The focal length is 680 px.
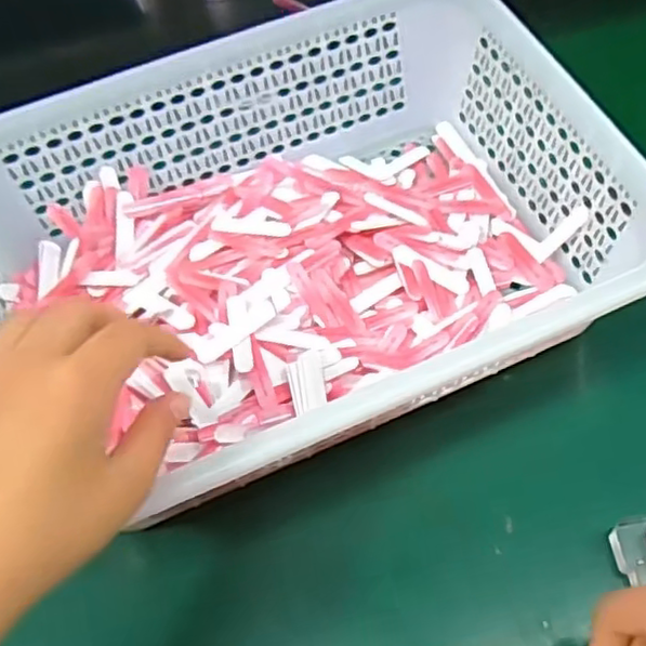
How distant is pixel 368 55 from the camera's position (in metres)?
0.479

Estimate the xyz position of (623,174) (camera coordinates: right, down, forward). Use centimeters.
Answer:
(16.0, -7.5, 36.8)

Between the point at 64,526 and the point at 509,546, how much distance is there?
8.91 inches

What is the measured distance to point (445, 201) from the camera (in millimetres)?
459

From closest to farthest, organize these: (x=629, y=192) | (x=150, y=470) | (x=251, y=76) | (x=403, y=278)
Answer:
(x=150, y=470), (x=629, y=192), (x=403, y=278), (x=251, y=76)

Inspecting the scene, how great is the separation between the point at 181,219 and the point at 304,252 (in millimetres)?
92

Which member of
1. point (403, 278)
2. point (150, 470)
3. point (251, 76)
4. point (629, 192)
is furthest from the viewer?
point (251, 76)

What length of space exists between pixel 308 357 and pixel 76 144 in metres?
0.194

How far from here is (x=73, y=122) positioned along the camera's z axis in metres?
0.443

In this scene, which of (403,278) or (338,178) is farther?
(338,178)

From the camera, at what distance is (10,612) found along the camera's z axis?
21.5 centimetres

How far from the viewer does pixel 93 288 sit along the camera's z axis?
44.5cm

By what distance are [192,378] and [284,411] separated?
54 millimetres

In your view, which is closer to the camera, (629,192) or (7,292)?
(629,192)

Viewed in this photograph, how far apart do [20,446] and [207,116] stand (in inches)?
11.18

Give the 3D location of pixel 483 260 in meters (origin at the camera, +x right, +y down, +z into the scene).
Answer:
(0.100, -0.036, 0.427)

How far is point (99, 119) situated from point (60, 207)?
5.8 cm

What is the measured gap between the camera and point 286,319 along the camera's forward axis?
40.1 centimetres

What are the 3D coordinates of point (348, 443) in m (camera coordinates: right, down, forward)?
(0.015, 0.068, 0.373)

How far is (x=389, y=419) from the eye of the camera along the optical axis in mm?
371

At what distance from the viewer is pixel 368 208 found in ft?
1.498

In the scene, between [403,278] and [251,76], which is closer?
[403,278]

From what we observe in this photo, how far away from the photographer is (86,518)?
9.50 inches
